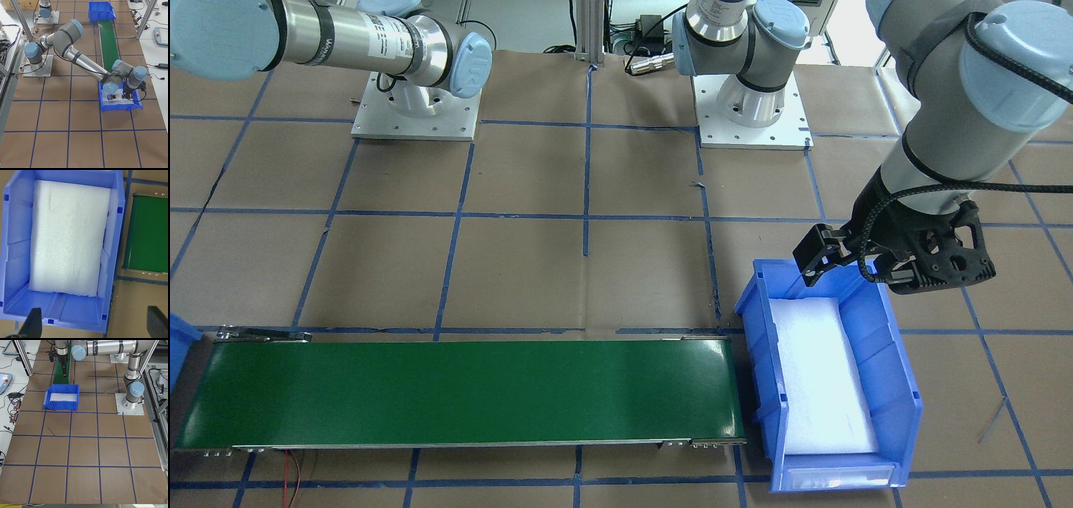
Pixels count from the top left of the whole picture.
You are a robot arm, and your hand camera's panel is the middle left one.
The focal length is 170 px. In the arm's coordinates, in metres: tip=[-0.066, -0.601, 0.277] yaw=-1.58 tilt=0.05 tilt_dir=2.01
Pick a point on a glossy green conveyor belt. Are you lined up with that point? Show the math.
Glossy green conveyor belt: pixel (160, 233)
Spot straight below the gripper: (89, 259)
Gap right in the picture ≈ 0.148 m
Gap up in the picture ≈ 0.063 m
Picture right, in the arm's axes = (cos(yaw), sin(yaw)) = (cos(-1.58), sin(-1.58)) = (-0.009, -1.000)
Picture up, in the arm's axes = (-sin(yaw), cos(yaw)) = (1.000, -0.009)
Move = gap right × picture right + gap up × picture up = 0.148 × (-0.009, -1.000) + 0.063 × (1.000, -0.009) = (0.062, -0.149) m
New position = tip + move = (-0.066, -0.601) + (0.062, -0.149) = (-0.004, -0.750) m
Length of the move = √(0.062² + (-0.149)²) = 0.161 m
Lined up (within 0.02 m)? 0.161 ≥ 0.02, so no
